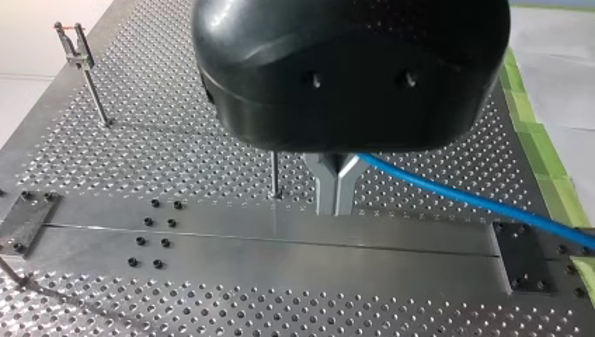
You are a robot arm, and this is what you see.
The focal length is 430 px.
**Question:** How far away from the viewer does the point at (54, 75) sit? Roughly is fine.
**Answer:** 187 cm.

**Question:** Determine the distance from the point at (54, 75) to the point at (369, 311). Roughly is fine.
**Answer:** 190 cm.

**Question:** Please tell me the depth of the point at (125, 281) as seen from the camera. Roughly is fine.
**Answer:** 50 cm.

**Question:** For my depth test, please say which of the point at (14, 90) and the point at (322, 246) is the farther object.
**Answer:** The point at (14, 90).

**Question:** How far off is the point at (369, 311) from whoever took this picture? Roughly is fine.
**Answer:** 48 cm.

